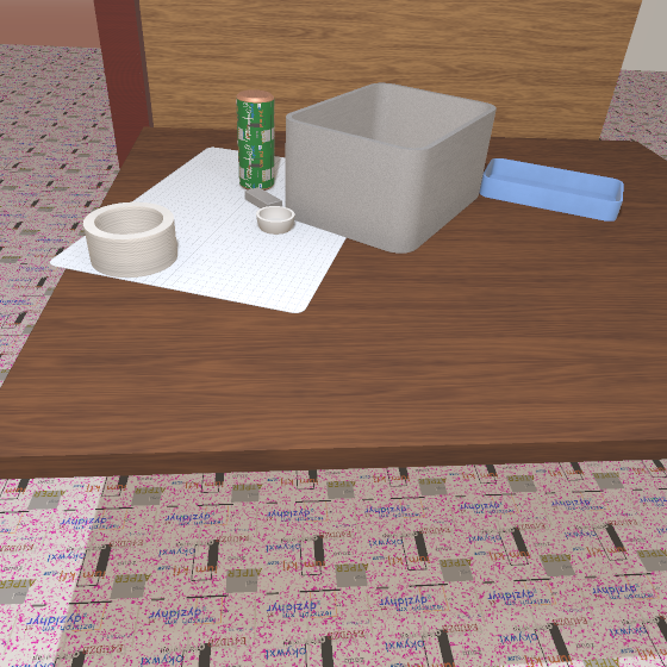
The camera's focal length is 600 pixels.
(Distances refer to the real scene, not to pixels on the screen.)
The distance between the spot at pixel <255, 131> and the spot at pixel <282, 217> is 13.6 centimeters.
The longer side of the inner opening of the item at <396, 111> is 25.7 centimeters.
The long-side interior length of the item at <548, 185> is 19.9 centimeters.
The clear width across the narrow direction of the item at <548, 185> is 10.0 centimeters.
